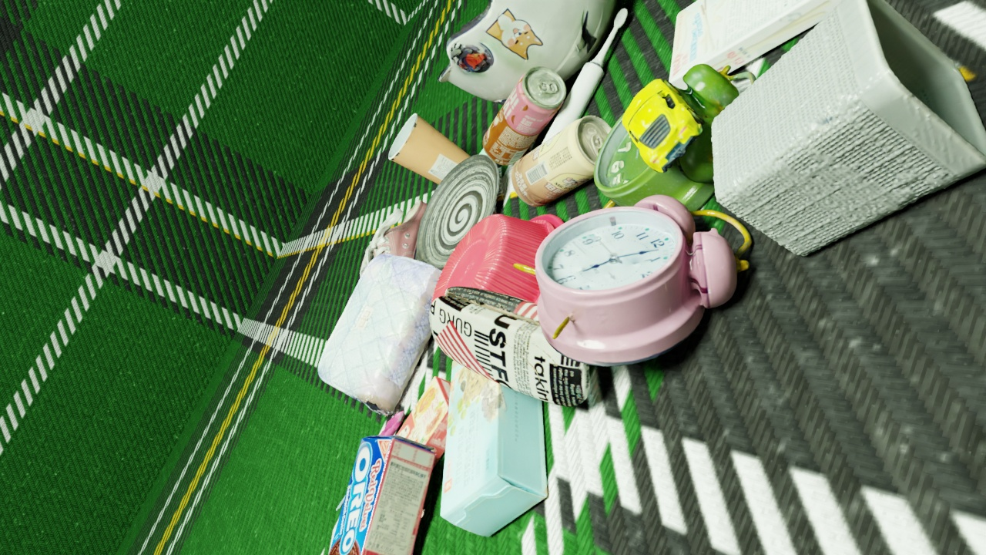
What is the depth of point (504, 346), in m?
0.54
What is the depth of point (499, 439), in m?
0.58
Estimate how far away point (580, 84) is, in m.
0.82
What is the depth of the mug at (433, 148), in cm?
106.0
